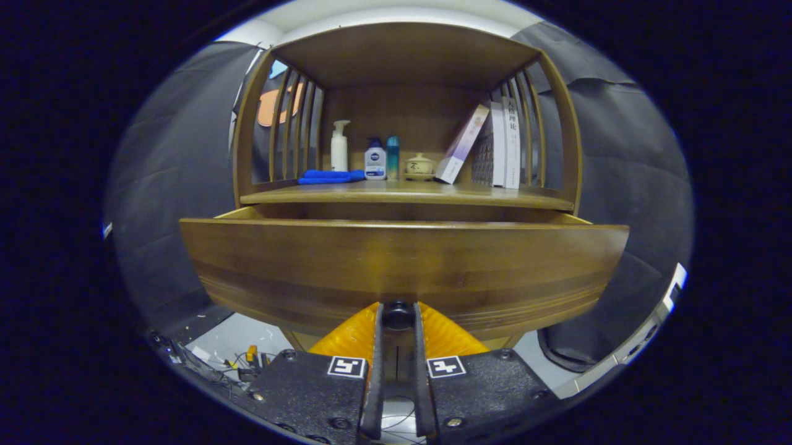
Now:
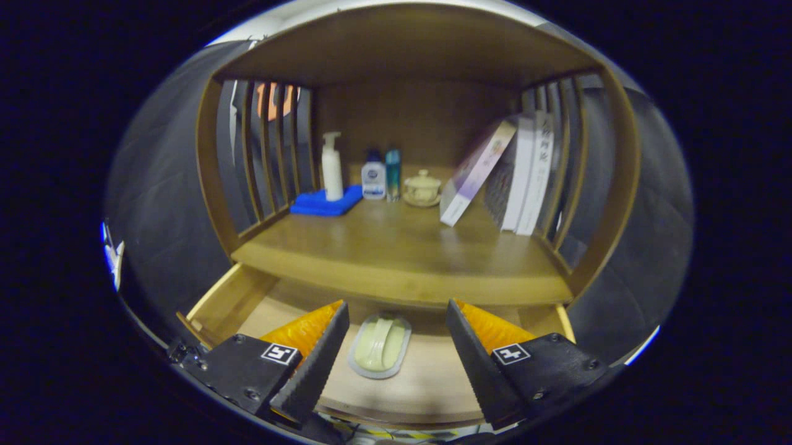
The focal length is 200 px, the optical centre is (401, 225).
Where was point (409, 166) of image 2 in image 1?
[406, 152]
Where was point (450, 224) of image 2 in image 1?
[449, 181]
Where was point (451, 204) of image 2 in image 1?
[448, 165]
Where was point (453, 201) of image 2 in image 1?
[449, 163]
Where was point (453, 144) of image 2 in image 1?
[439, 137]
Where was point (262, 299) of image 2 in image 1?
hidden
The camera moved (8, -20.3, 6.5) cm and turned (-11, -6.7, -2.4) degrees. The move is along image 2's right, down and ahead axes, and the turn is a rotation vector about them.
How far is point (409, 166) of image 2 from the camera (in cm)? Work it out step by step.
Same point in image 1: (406, 152)
Lens distortion: too large to triangulate
Depth by eye: about 46.4 cm
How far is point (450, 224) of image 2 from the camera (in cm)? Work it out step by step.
Same point in image 1: (449, 181)
Lens distortion: too large to triangulate
Depth by eye: about 35.8 cm
